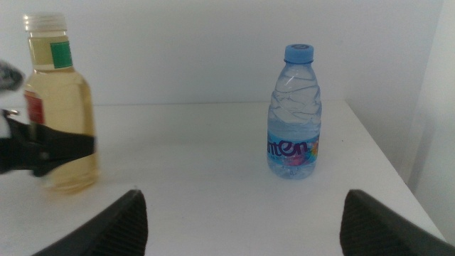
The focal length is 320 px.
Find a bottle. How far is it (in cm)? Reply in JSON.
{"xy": [296, 107], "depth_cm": 36.5}
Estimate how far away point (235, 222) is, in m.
0.348
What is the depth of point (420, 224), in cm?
33.6
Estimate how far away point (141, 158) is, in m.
0.463
